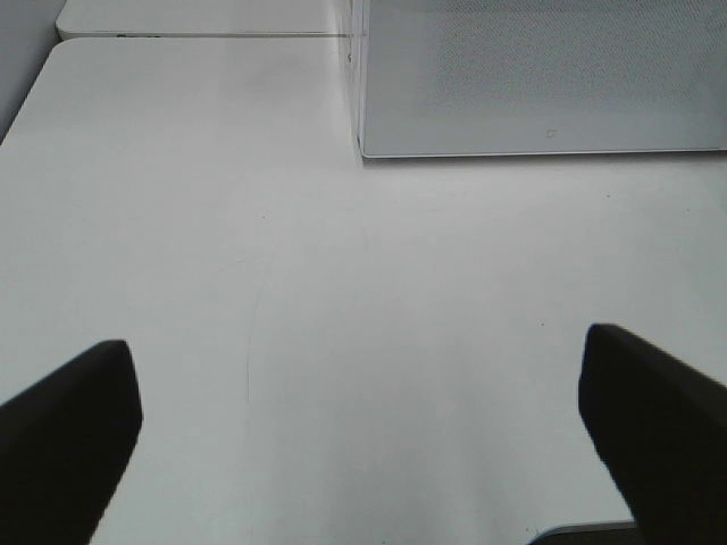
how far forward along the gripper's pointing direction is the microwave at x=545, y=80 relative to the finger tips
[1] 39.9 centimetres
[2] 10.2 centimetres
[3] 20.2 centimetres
[1] 39.9 centimetres
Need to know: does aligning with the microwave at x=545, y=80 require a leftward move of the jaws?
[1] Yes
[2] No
[2] No
